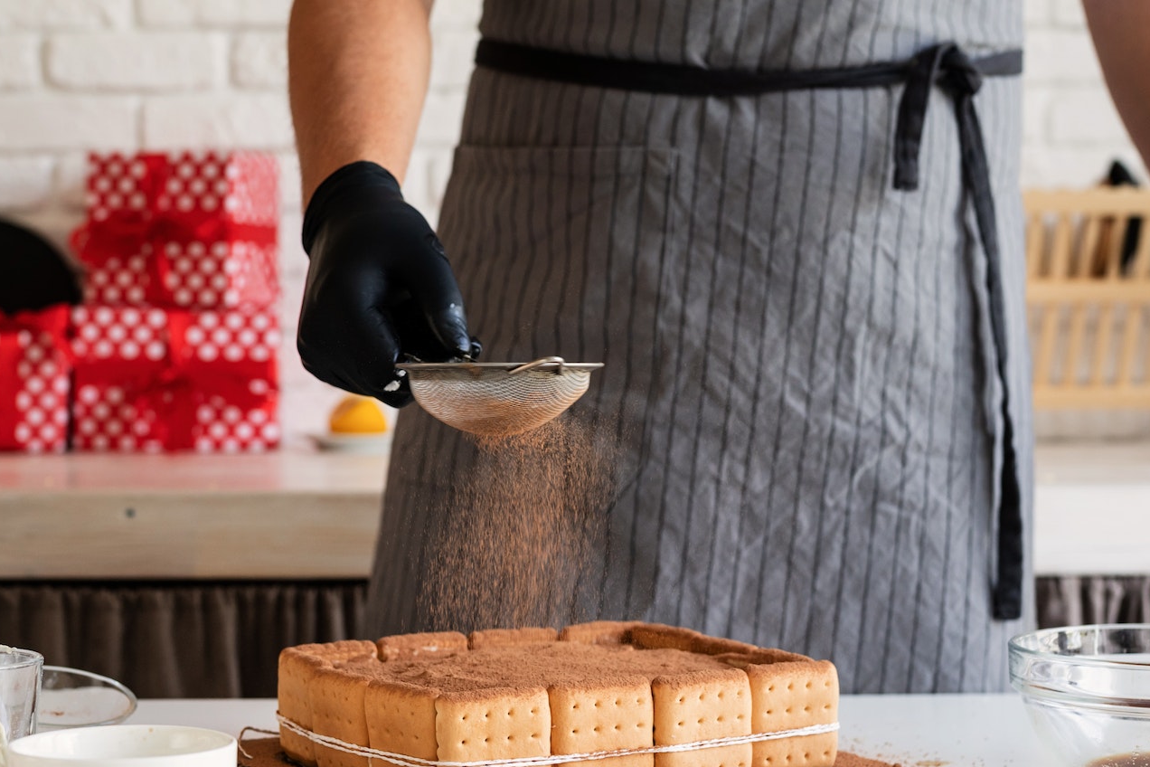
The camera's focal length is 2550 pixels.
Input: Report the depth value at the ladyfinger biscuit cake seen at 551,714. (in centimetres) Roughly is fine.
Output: roughly 111 centimetres
